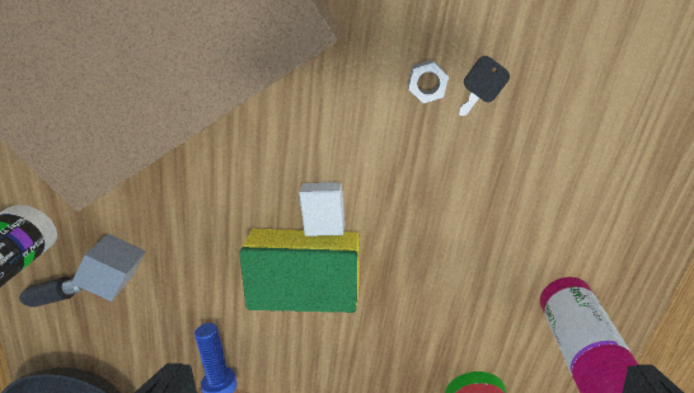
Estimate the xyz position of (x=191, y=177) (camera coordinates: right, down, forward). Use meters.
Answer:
(-0.121, -0.015, 0.381)

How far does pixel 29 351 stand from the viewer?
48.1 centimetres

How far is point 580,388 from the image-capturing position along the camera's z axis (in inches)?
12.57

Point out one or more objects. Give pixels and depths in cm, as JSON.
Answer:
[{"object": "block", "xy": [322, 209], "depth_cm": 36.2}, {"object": "key", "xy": [484, 82], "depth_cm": 32.1}, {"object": "cube", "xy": [108, 267], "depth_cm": 38.7}, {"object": "bottle", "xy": [591, 352], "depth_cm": 31.9}, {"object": "box", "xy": [137, 34], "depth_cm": 29.2}, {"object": "nut", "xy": [434, 92], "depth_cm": 32.1}]

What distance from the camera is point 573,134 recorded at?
335 millimetres

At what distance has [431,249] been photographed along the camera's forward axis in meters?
0.39

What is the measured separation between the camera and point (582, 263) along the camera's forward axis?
0.39m

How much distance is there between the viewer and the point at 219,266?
16.48 inches

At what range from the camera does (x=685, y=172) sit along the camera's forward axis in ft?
1.11

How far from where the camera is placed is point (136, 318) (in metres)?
0.45
